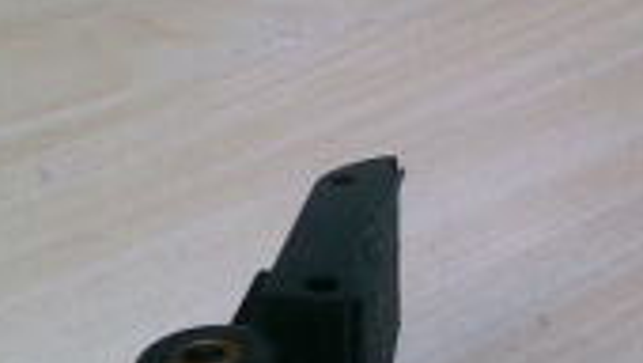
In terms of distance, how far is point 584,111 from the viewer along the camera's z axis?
200mm

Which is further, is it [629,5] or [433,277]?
[629,5]

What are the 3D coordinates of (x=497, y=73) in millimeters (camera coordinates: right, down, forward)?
(45, -28, 208)

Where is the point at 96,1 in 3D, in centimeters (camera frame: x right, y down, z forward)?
(-5.4, -4.4, 22.0)

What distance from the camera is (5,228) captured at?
7.08 inches

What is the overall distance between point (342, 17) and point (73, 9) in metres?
0.065

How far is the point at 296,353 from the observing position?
82 mm

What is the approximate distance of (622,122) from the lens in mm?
198

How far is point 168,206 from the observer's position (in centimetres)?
18.3

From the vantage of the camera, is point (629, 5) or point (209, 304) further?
point (629, 5)

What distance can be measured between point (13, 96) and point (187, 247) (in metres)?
0.057

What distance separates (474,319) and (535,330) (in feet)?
0.042

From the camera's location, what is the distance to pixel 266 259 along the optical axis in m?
0.175

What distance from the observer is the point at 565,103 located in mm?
202

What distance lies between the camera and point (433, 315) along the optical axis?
0.166 meters

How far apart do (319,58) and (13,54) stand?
0.230 ft

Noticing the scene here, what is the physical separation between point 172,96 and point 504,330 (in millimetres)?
95

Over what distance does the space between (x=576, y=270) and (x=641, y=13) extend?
0.299ft

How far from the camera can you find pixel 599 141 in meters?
0.195

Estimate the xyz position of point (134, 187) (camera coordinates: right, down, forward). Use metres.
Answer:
(-0.039, 0.002, 0.186)
